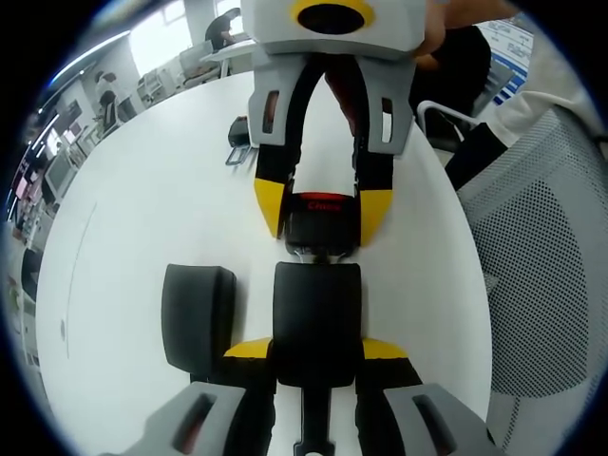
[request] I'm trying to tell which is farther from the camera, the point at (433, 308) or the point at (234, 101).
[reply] The point at (234, 101)
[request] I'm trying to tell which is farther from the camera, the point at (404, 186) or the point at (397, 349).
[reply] The point at (404, 186)
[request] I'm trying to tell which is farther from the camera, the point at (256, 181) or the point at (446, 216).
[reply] The point at (446, 216)
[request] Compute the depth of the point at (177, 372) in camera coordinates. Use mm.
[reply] 105 millimeters
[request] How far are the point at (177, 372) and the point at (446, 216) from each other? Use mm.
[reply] 274 millimeters
